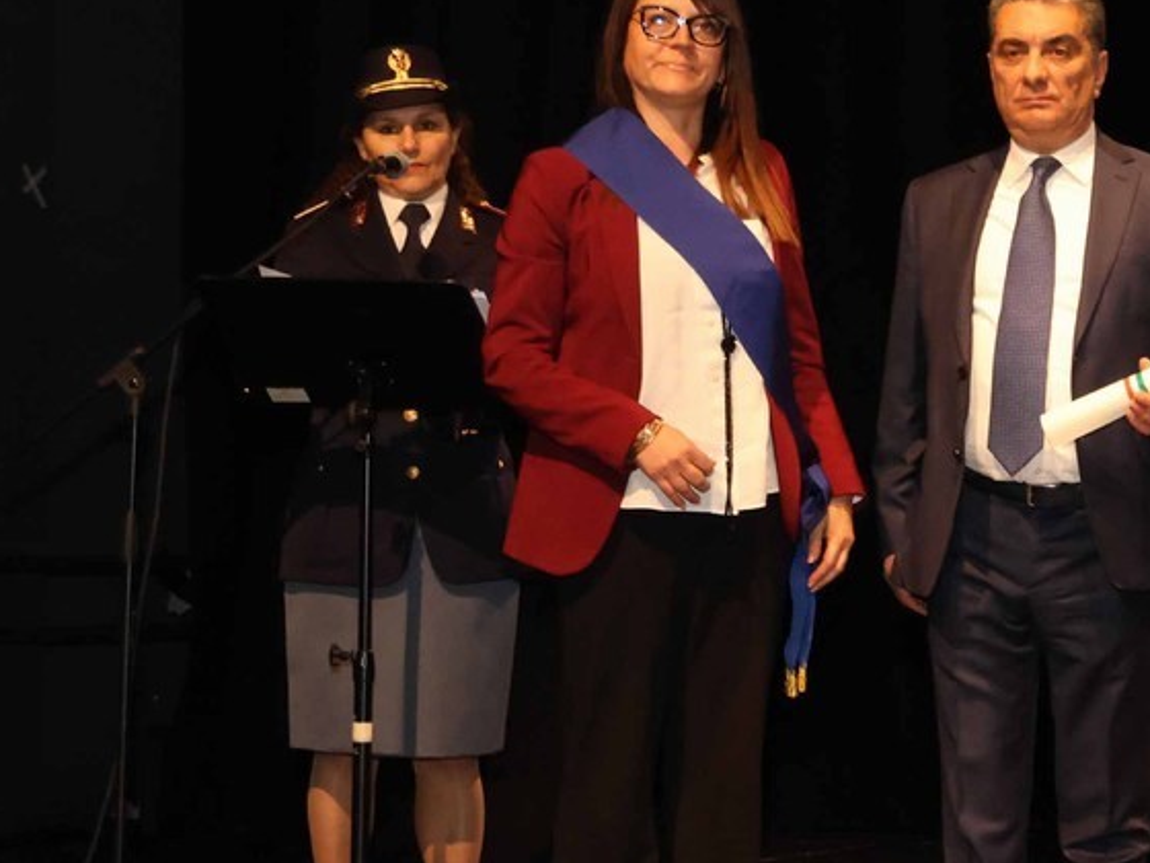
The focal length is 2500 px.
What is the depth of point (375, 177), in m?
4.031
